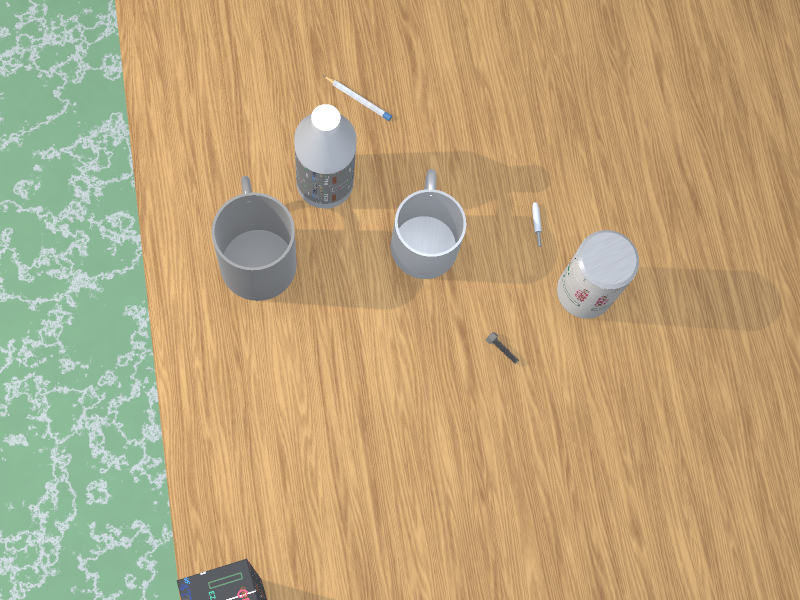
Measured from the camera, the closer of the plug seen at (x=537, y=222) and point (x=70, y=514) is the plug seen at (x=537, y=222).
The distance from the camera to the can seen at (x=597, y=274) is 1.25 m.
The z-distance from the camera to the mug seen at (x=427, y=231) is 1.38 m.
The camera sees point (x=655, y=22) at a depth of 1.48 m.
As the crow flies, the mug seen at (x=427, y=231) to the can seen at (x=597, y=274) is 0.22 m.
